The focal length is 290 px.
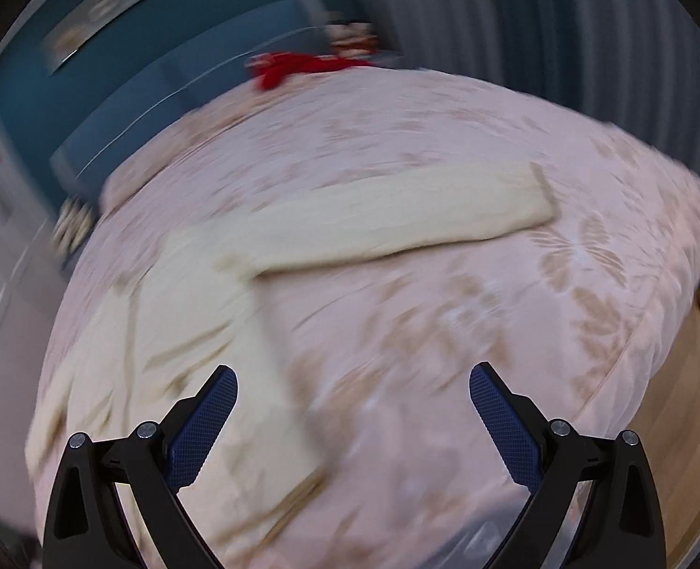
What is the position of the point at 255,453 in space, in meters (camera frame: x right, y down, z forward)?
(-0.083, 0.147, 0.212)

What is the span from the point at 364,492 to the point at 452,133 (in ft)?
1.92

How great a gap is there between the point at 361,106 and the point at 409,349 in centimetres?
75.0

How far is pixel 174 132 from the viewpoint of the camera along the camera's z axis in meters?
1.11

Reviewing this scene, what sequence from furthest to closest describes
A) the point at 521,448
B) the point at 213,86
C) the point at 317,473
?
1. the point at 213,86
2. the point at 317,473
3. the point at 521,448

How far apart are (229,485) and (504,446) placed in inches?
9.36

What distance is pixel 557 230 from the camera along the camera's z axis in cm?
27.9

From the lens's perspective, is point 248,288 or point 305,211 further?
point 305,211

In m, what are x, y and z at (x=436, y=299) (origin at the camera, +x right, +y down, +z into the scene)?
(0.087, 0.015, 0.281)

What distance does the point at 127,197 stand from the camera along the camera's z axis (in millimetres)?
1089

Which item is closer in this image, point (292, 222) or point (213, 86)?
point (292, 222)

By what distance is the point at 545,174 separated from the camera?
1.129 ft

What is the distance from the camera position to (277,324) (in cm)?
32.8

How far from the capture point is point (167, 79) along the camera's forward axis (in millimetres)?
1111

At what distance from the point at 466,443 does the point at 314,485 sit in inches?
5.13

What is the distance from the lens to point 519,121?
0.46m

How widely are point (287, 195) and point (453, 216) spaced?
309 mm

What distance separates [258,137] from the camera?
2.722 ft

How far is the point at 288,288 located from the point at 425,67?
5.622ft

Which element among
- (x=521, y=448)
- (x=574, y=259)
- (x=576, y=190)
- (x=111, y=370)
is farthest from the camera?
(x=111, y=370)

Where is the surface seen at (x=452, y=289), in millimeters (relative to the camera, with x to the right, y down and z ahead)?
(104, 5, 282)

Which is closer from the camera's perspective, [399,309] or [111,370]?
[399,309]

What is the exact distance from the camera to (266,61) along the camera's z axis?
1187 mm
